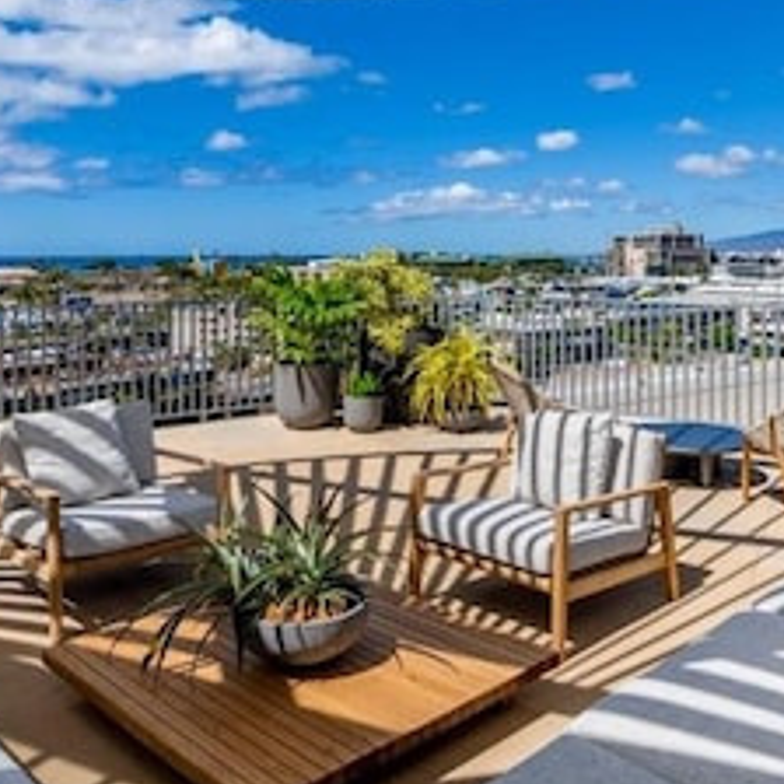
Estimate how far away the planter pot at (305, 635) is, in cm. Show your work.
Edge pixels: (258, 642), (366, 622)
True size ≈ 33.3 cm
Size in pixels = sqrt((366 - 258)^2 + (642 - 622)^2) = 110 px
Focal length ≈ 950 px
Distance = focal length * true size / size in pixels = 950 * 33.3 / 110 = 287.6 cm
